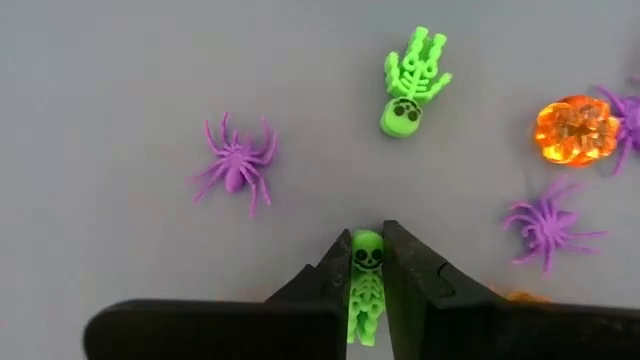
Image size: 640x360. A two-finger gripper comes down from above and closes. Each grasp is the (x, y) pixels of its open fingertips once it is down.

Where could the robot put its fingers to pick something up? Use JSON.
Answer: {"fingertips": [[540, 187], [597, 82]]}

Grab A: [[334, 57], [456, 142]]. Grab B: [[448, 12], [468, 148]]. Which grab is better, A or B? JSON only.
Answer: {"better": "A", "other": "slips"}

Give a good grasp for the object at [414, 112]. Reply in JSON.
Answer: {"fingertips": [[353, 48], [458, 122]]}

